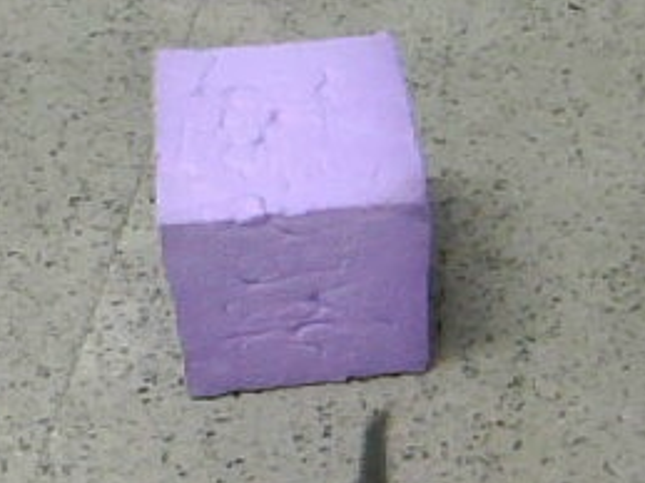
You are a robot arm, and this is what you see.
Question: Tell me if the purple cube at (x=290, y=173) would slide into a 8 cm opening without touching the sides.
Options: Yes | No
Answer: Yes

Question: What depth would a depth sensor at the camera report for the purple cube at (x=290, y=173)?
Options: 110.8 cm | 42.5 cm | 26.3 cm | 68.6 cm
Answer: 26.3 cm

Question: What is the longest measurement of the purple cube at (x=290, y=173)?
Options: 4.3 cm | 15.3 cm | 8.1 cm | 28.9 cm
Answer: 8.1 cm

